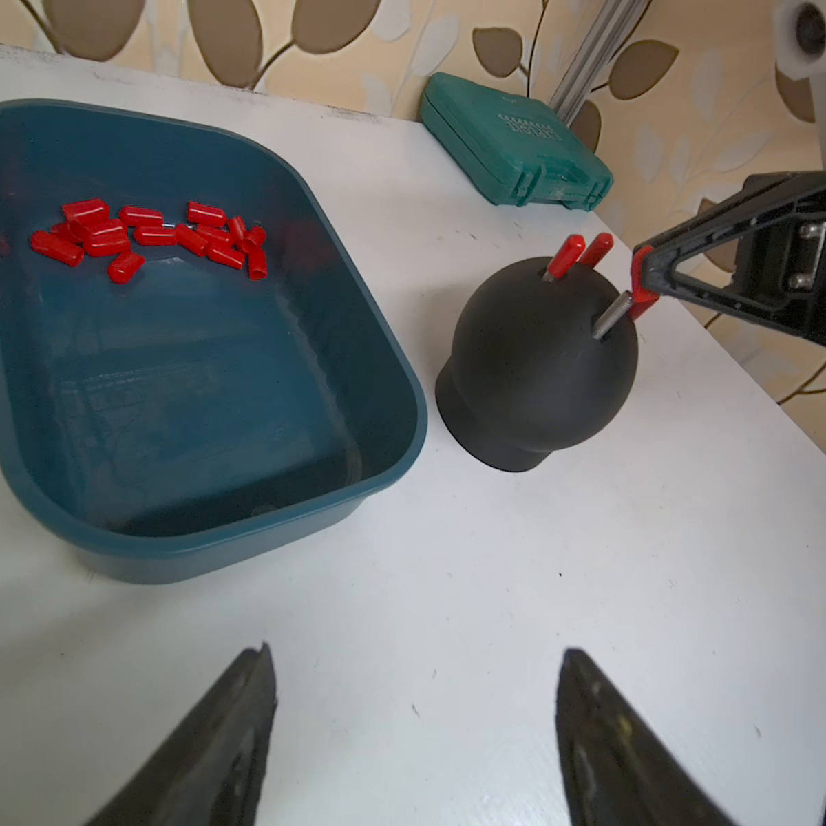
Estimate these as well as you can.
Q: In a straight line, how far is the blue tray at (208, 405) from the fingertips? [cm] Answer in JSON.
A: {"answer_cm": 20.2}
